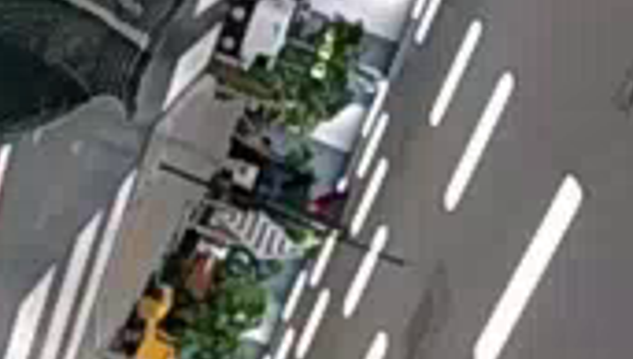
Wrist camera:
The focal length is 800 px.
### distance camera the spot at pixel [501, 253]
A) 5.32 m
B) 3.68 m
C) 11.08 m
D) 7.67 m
A

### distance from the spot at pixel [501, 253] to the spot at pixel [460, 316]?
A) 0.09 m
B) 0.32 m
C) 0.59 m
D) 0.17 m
C

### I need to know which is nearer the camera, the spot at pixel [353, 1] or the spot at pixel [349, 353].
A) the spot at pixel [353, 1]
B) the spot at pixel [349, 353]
B

